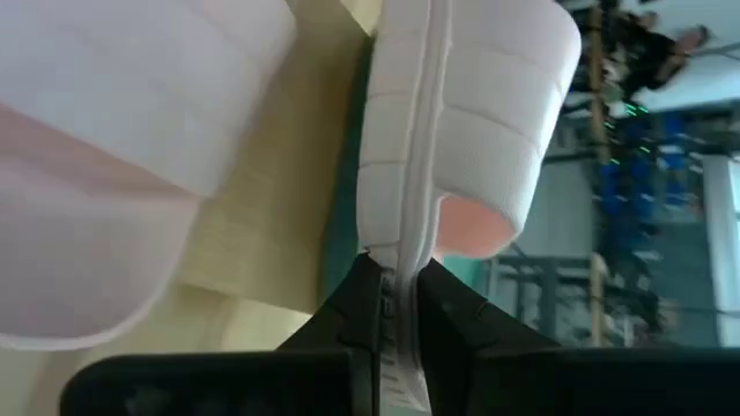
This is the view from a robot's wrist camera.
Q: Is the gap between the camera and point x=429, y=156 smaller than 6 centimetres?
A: no
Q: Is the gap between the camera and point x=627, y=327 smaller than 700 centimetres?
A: yes
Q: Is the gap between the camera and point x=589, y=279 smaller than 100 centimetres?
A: no
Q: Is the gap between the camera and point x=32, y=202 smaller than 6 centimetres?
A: no
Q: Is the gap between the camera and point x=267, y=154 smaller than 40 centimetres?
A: yes
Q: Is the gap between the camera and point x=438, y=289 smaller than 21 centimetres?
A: yes
